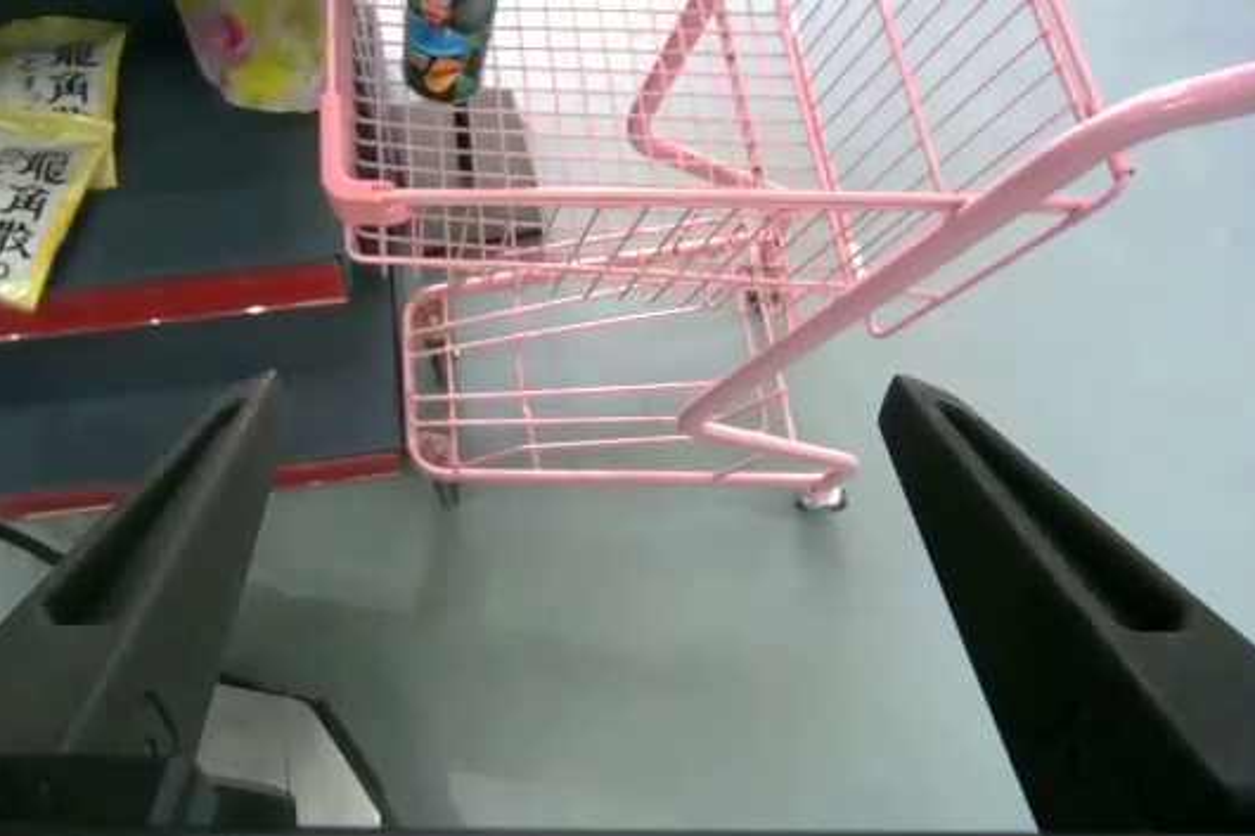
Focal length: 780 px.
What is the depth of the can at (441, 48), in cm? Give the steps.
Real size ≈ 5.9 cm
Endpoints: (406, 47), (484, 51)
Size in pixels = √((484 − 406)² + (51 − 47)²) = 78 px
Depth = focal length × real size ÷ size in pixels = 780 × 5.9 ÷ 78 = 59.0 cm
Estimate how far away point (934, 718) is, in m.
1.08
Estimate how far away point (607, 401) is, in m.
1.18
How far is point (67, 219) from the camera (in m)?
0.68
